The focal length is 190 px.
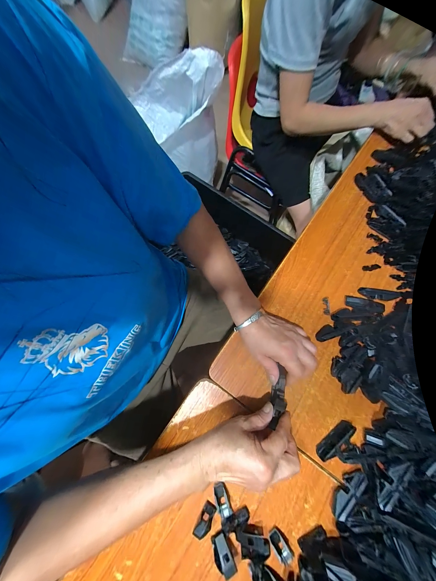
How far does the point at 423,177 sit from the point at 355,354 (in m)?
0.460

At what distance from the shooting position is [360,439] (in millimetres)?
313

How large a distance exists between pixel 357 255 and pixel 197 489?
0.495m

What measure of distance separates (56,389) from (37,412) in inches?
0.78

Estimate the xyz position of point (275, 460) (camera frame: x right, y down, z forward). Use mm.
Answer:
(69, 205, 226)

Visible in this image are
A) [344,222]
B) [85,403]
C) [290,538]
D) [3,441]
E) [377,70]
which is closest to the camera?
[3,441]

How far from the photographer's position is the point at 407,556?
242mm

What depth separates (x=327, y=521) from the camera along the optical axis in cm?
28.3

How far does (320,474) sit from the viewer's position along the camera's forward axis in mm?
298

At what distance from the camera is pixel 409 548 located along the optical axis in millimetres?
245

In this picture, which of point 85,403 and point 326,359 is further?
point 326,359

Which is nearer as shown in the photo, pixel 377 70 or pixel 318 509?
pixel 318 509

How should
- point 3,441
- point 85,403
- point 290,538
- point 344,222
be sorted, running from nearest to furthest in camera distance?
1. point 3,441
2. point 85,403
3. point 290,538
4. point 344,222

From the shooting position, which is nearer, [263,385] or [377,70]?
[263,385]

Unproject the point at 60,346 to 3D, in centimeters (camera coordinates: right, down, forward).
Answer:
(-14.2, 5.1, 16.8)

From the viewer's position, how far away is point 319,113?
498mm

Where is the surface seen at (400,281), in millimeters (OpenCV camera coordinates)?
(384, -19, 394)

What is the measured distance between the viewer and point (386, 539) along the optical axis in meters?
0.265

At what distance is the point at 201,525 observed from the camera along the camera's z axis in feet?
0.911

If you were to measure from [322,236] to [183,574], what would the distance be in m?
0.609

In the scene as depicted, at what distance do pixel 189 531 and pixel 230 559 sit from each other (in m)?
0.064

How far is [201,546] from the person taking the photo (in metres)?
0.272

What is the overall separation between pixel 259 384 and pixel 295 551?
225mm
